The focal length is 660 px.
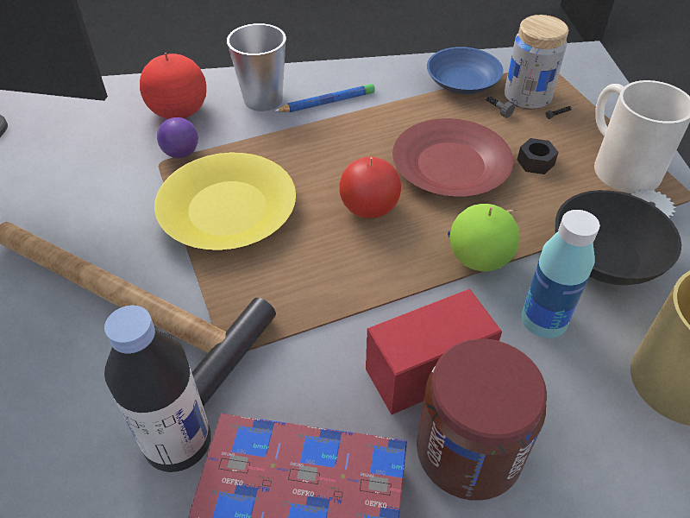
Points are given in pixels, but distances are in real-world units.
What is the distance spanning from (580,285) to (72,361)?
465 millimetres

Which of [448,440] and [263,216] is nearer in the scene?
[448,440]

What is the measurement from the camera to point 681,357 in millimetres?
527

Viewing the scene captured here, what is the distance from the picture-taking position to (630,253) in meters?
0.693

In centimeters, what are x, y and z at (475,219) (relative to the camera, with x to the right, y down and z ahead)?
(12.7, -3.8, 64.6)

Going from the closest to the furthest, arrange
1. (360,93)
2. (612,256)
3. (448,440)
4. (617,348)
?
(448,440), (617,348), (612,256), (360,93)

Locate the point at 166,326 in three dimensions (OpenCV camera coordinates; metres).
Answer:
(-0.166, 0.063, 0.616)

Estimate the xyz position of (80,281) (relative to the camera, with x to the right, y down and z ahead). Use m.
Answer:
(-0.260, 0.022, 0.652)

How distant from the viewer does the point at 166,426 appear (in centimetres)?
48.9

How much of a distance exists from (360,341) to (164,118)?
16.80 inches

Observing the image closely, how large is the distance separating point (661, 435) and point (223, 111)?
0.627 m

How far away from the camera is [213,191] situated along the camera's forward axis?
758 mm

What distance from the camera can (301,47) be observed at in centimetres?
236.4

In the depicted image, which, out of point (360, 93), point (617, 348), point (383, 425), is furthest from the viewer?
point (360, 93)

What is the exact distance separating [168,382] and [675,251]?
496 millimetres

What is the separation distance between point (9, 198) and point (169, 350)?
16.43 inches

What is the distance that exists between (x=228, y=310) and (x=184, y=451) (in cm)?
16.2

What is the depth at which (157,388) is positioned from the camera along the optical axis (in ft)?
1.501

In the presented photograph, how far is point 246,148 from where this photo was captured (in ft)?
2.674

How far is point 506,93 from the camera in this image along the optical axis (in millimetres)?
869

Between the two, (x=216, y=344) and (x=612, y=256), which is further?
(x=612, y=256)

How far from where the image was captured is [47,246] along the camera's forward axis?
67.3 cm
